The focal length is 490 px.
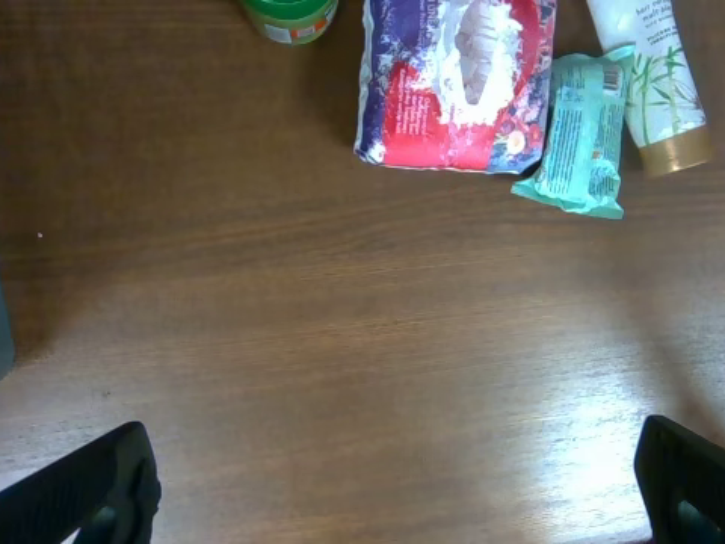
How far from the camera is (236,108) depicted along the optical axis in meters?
0.367

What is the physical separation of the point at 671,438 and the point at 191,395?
377 mm

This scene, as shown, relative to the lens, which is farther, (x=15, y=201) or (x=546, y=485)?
(x=546, y=485)

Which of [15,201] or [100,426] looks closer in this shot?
[15,201]

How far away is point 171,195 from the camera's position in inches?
14.77

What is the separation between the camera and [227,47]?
360 mm

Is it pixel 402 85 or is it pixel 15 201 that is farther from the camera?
pixel 15 201

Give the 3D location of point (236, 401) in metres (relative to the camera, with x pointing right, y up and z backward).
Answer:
(-0.101, -0.104, -0.404)

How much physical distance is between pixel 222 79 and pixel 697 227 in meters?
0.404

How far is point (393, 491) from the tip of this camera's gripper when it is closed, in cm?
36.7

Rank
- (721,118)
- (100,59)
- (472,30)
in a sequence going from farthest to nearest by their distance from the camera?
(721,118), (100,59), (472,30)

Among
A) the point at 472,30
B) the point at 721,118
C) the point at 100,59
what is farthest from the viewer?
the point at 721,118

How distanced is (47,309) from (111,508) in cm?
35.5

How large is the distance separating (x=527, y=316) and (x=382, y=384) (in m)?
0.135

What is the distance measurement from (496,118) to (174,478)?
37.4 centimetres

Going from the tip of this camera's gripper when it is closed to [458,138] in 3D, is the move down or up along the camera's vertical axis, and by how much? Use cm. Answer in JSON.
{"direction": "up", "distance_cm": 12.1}

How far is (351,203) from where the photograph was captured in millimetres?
383

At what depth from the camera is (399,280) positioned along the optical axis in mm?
394

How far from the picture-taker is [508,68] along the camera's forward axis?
30.7 centimetres

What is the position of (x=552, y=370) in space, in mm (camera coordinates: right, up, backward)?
(165, -86, -414)

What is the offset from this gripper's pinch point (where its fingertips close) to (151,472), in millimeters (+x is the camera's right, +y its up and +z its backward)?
(-48, -5, -4)

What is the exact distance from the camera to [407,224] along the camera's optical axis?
0.387 meters

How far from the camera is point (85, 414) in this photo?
39.8 cm

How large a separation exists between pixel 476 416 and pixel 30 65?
428mm

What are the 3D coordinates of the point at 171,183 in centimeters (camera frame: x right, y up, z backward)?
(-14.0, 6.5, -37.4)

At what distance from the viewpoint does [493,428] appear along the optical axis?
420mm

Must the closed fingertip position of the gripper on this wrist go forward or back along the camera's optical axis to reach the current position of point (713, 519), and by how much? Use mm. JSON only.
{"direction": "back", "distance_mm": 25}
